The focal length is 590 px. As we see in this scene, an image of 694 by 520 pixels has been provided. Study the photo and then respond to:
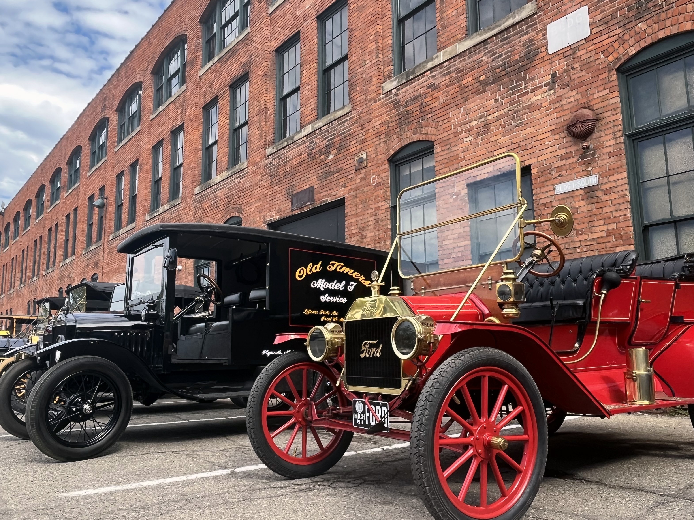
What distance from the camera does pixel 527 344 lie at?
3.27 metres

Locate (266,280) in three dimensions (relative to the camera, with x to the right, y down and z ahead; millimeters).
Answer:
(-915, 235, 6754)

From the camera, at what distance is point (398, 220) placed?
470cm

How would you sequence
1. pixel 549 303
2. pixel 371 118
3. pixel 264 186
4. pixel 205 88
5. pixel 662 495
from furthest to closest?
pixel 205 88, pixel 264 186, pixel 371 118, pixel 549 303, pixel 662 495

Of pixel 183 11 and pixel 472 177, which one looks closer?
pixel 472 177

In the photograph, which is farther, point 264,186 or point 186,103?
point 186,103

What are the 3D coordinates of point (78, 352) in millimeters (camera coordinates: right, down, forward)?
(-2432, 840, 5388)

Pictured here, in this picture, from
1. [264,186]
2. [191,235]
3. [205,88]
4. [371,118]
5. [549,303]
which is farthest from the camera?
[205,88]

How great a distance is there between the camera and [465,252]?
13.2 feet

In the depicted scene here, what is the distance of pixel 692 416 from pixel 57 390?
191 inches

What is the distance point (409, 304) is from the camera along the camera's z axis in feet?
11.8

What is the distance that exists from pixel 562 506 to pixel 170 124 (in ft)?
59.3

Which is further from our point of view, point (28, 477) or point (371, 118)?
point (371, 118)

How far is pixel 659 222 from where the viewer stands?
6.61m

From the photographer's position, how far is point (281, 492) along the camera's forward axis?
3.58 m

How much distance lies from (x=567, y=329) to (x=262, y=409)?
6.86ft

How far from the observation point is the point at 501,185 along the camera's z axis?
13.0ft

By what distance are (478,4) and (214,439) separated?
741 centimetres

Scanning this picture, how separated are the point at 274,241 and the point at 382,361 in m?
3.64

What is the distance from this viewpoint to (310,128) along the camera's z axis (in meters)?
12.3

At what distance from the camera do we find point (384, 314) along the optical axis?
10.9 ft

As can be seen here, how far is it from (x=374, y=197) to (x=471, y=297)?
268 inches

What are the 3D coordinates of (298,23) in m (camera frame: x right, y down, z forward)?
(-1.08, -5.27, 13.22)
